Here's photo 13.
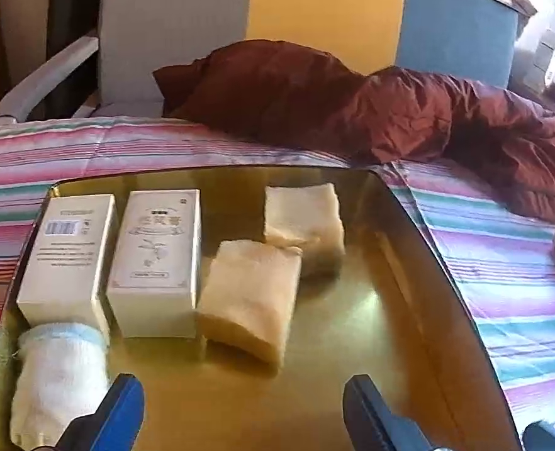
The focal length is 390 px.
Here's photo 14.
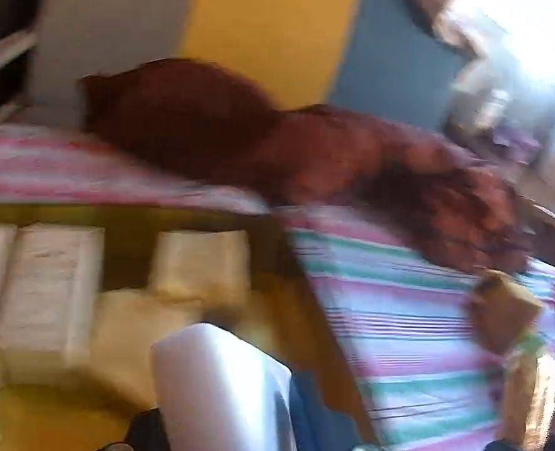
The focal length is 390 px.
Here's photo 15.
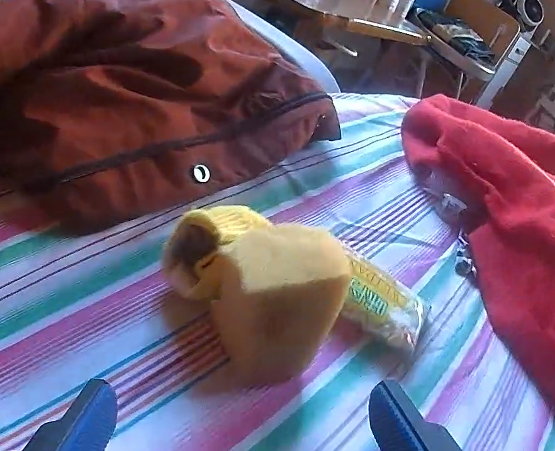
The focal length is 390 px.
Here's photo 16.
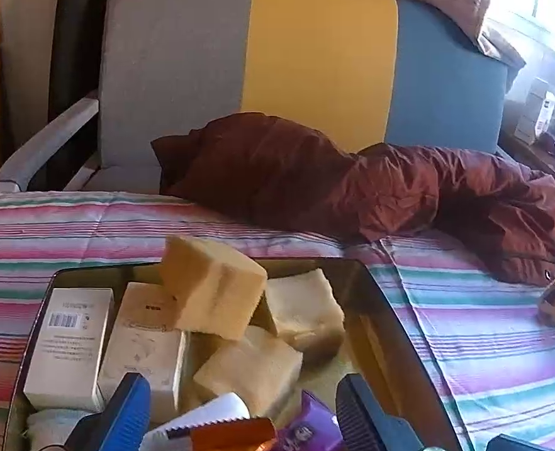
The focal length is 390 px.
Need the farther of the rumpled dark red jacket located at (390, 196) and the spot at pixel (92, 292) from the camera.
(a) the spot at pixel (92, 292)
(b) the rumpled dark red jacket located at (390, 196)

b

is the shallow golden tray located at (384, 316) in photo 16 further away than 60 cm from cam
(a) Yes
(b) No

b

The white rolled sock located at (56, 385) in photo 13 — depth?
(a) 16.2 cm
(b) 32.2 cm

a

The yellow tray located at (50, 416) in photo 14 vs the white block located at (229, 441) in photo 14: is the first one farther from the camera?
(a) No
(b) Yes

b

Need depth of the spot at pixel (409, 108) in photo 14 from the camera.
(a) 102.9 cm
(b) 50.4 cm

a

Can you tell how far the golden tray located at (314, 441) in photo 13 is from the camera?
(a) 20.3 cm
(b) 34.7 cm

a

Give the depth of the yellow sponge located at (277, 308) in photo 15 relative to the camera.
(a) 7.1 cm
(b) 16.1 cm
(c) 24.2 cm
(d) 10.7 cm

b

